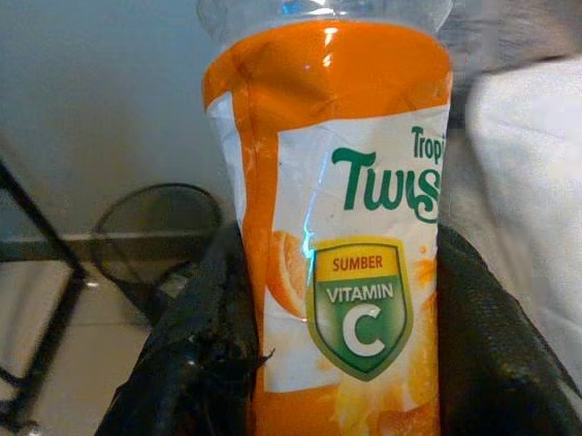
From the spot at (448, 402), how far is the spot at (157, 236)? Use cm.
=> They're about 92.5 cm apart.
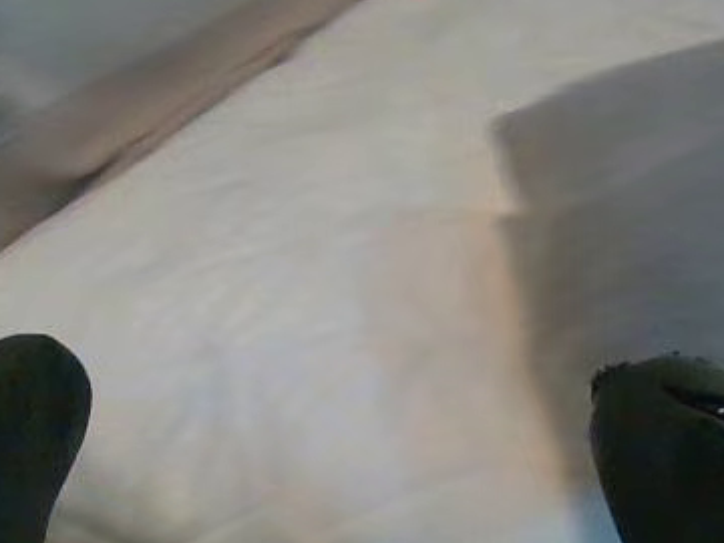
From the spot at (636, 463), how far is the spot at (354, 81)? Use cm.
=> They're about 78.1 cm apart.
